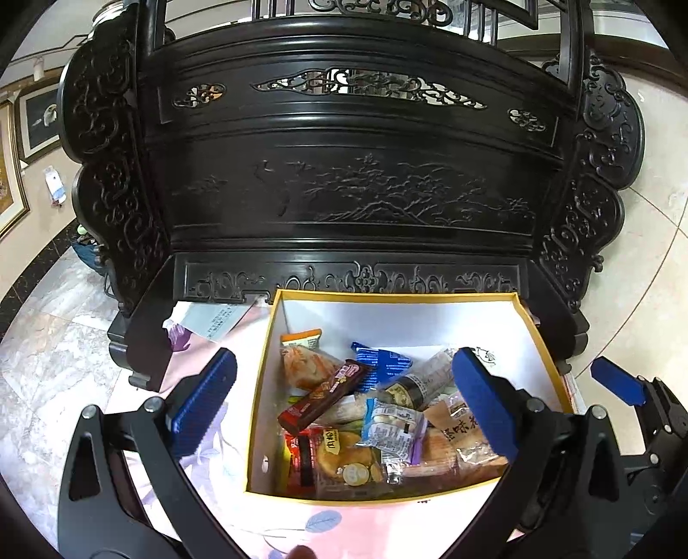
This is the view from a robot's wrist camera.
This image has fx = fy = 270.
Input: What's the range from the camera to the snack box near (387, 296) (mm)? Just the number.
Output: 306
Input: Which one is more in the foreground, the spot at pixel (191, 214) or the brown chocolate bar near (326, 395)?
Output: brown chocolate bar near (326, 395)
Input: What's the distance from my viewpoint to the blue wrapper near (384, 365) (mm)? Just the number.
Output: 313
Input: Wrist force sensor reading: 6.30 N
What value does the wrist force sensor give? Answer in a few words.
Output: 6.30 N
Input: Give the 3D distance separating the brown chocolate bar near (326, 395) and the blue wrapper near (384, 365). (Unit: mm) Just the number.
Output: 87
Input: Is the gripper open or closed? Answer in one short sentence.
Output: The gripper is open.
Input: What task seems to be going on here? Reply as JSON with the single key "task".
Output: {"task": "picking packaged snacks out of a box or putting them into it"}
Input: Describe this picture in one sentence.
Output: A gripper with blue pads reaches toward an open white box with yellow edges full of packaged snacks, in front of a dark carved wooden seat or backrest.
